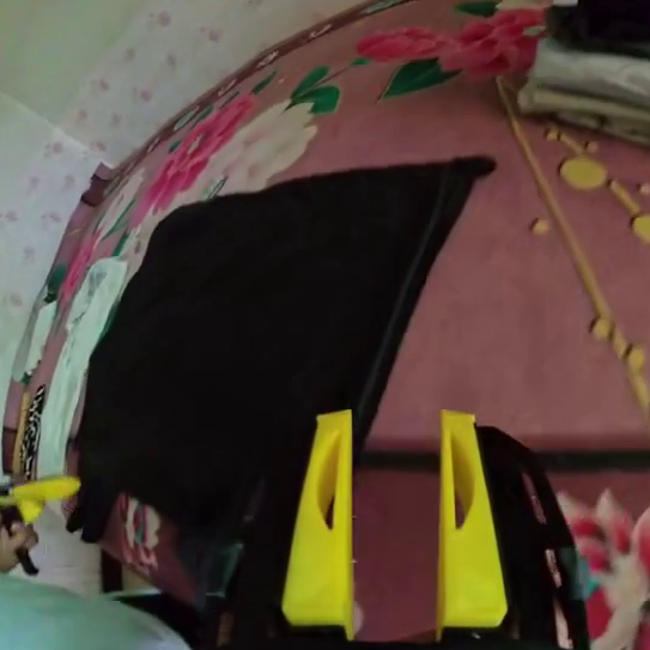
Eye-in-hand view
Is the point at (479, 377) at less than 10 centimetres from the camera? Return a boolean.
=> False
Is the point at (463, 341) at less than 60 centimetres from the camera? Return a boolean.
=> True
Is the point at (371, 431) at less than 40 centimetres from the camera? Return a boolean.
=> True
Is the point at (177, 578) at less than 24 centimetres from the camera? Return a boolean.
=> False
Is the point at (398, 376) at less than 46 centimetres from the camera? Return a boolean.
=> True
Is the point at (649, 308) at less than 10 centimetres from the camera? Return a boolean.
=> False
